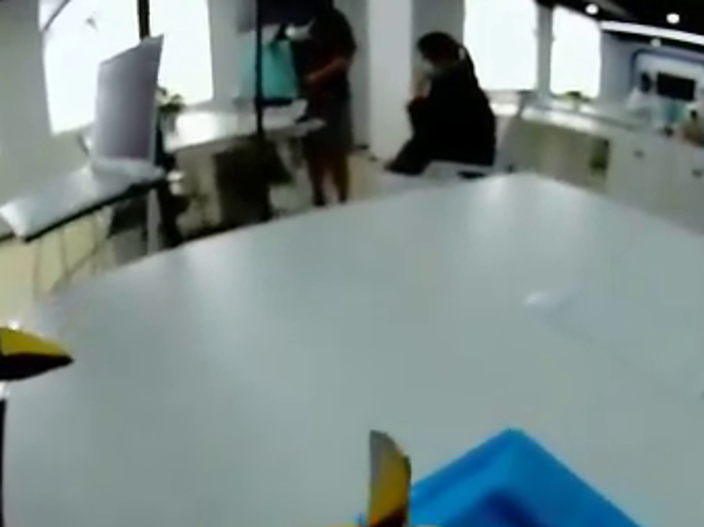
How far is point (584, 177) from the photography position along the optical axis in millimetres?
3412

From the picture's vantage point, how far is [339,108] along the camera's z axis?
239.1 cm

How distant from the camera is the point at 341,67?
226.5 centimetres

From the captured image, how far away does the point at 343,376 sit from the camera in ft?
1.279

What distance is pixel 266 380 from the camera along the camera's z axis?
388mm

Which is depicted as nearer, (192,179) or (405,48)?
(192,179)

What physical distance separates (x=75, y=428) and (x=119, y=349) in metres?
0.125

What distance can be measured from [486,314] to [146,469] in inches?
14.98

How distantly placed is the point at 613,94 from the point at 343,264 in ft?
20.553

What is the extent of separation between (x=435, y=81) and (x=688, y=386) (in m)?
1.610

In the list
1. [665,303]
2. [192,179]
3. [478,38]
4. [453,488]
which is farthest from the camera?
[478,38]

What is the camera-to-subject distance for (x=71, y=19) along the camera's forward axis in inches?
113.73

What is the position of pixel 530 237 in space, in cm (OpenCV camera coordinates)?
(29.2, -4.7, 68.2)

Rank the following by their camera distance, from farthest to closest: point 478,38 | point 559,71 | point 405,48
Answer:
1. point 559,71
2. point 478,38
3. point 405,48

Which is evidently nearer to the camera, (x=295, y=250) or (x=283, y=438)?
(x=283, y=438)

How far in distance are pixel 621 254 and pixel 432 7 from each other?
346.0 centimetres

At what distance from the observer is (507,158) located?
72.40 inches

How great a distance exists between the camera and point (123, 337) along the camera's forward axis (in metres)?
0.462

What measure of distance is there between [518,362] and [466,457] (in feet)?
0.607

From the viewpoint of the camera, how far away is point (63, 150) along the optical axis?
3.321 meters

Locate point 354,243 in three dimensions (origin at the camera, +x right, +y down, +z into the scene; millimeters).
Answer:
(3, -30, 670)

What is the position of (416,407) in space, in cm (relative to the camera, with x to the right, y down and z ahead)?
(5.3, 12.0, 34.9)

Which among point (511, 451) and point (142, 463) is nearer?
point (511, 451)
